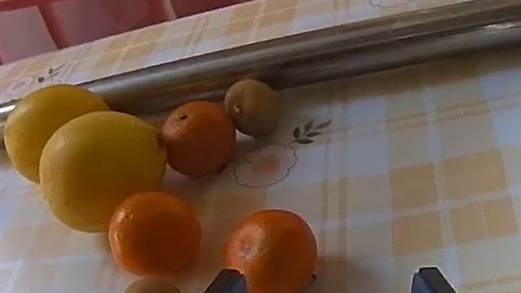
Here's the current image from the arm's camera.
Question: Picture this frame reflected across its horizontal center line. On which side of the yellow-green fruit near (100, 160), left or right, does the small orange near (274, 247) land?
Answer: right

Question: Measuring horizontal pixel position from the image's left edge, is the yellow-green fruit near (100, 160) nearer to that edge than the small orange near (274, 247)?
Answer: yes

